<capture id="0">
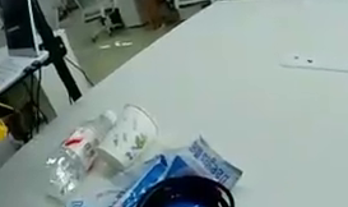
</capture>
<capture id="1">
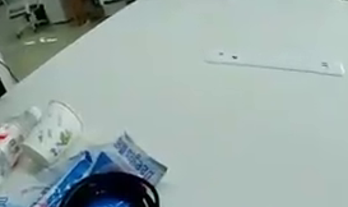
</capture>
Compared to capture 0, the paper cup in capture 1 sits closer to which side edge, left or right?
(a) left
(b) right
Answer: a
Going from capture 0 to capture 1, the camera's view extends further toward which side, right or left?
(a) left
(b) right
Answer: b
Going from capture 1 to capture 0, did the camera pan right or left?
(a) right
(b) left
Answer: b
